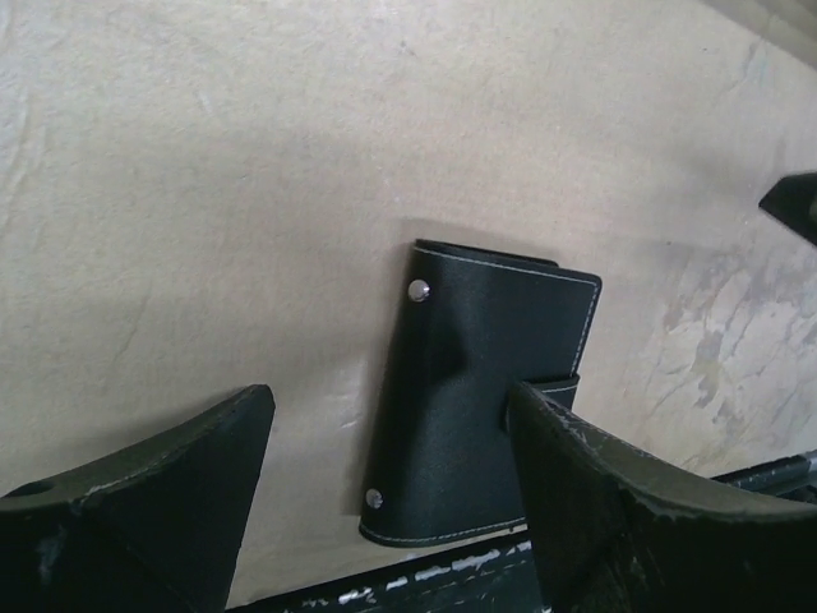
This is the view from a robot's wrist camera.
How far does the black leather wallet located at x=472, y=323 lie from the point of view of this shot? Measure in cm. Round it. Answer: about 16 centimetres
